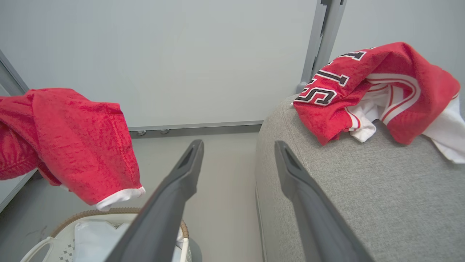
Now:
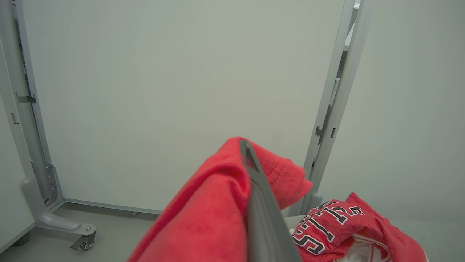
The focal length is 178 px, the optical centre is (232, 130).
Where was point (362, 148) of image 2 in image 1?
[377, 16]
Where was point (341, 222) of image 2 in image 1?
[358, 58]
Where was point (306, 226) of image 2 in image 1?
[314, 80]
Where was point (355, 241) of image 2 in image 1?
[371, 86]
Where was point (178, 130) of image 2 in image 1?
[153, 24]
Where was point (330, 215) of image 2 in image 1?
[343, 58]
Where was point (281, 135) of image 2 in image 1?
[279, 11]
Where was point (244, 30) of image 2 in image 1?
out of view
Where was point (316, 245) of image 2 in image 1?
[325, 94]
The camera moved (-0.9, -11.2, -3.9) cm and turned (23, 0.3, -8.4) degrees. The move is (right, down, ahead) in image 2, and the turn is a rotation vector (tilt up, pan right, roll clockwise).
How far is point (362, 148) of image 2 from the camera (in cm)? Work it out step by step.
Match in image 1: (377, 16)
Lens distortion: too large to triangulate
Estimated depth ~ 61.5 cm
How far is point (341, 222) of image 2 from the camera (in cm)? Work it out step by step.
Match in image 1: (358, 58)
Lens distortion: small
With the camera's turn undone = (358, 58) rotated by (-23, -0.3, 8.4) degrees = (353, 150)
Shift in y = 150 - 222 = -72 px
Pixels from centre = 150 - 130 = 20 px
Depth = (focal length * move down - pixels from centre * move ahead) / shift = (178 * (-11.2) - 20 * (-3.9)) / (-72) = (-1993.6 - (-78)) / (-72) = -1915.6 / (-72) = 26.6 cm
